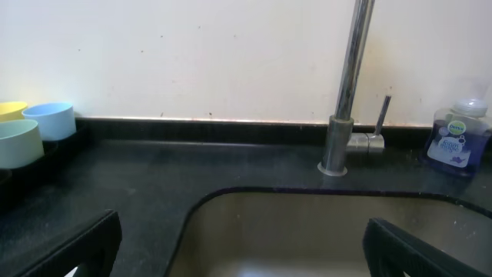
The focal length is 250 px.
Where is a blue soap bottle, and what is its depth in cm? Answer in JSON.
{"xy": [460, 135], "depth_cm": 39.5}
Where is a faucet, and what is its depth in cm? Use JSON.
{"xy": [344, 141], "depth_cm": 38.9}
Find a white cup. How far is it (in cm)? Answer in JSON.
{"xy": [21, 143], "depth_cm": 36.0}
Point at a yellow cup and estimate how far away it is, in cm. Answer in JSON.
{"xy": [14, 106], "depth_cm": 47.5}
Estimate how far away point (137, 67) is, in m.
0.46
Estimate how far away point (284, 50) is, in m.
0.44
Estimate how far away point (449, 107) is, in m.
0.47
